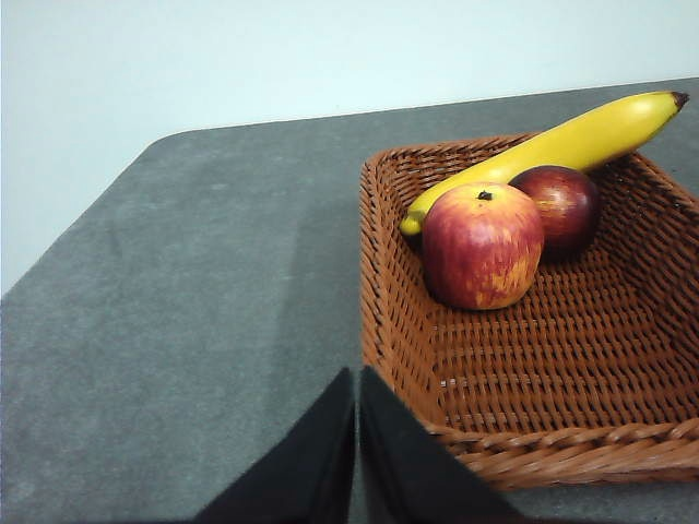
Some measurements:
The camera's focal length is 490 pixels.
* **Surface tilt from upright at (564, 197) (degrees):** 48
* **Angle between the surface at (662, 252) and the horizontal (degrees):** 67
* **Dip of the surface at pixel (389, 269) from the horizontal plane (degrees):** 63
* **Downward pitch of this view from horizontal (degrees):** 33
